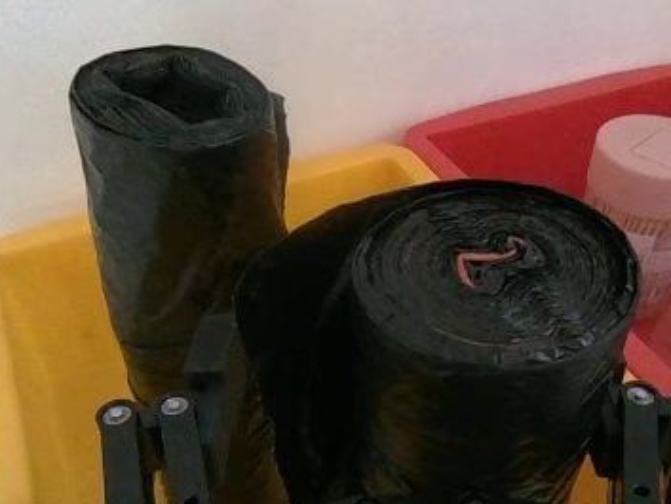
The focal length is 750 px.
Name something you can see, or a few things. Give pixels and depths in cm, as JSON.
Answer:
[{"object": "bag", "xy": [489, 291], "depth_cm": 13.2}]

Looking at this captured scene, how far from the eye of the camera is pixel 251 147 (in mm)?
164

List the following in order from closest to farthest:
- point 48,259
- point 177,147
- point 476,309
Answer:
point 476,309
point 177,147
point 48,259

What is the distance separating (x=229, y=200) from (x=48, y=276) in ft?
0.466

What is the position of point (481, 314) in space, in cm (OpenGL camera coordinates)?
(2.5, -1.1, -12.7)

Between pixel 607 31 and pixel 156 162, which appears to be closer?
pixel 156 162

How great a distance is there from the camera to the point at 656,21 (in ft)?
1.276

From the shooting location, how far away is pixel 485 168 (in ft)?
1.202

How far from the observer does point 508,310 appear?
0.128m

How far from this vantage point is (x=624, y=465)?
0.132 metres

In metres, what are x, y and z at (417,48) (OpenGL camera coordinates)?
(0.036, 0.089, -0.329)

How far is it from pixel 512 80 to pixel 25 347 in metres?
0.247

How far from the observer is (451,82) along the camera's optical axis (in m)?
0.347

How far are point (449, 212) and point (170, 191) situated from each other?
6.0cm

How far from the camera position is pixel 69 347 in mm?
288

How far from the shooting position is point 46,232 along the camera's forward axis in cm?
28.5

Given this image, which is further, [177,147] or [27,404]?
[27,404]

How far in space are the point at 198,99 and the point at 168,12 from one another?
4.08 inches
